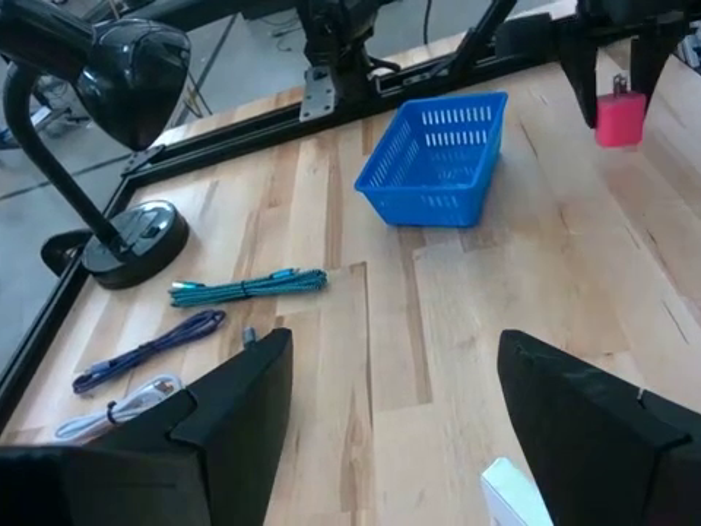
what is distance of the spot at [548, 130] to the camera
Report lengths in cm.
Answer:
48.4
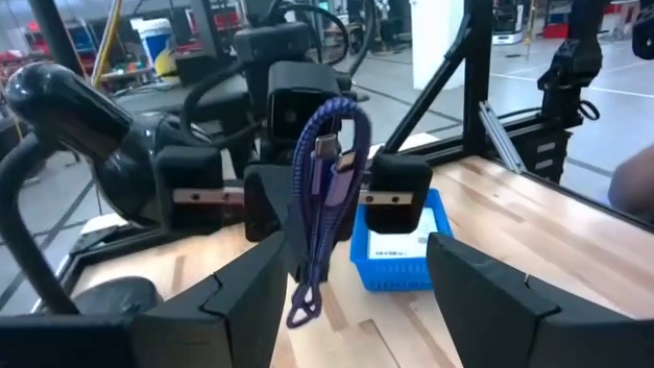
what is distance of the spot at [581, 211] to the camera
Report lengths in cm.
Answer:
46.6
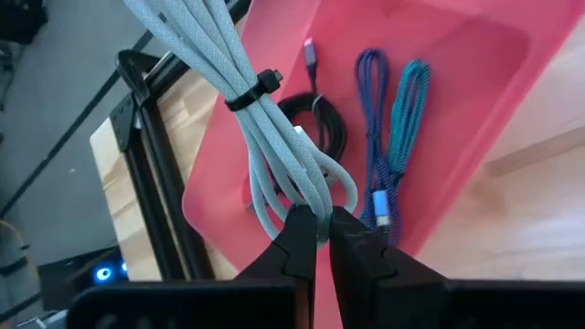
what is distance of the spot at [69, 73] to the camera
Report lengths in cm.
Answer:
219.2
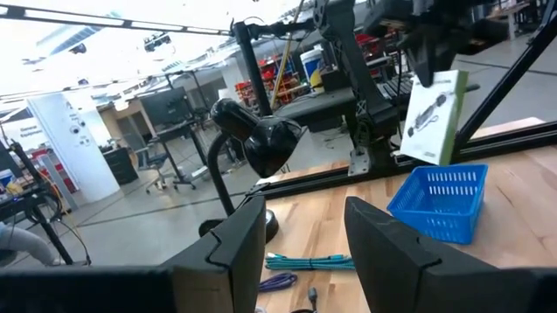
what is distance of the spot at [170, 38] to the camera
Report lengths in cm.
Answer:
483.4
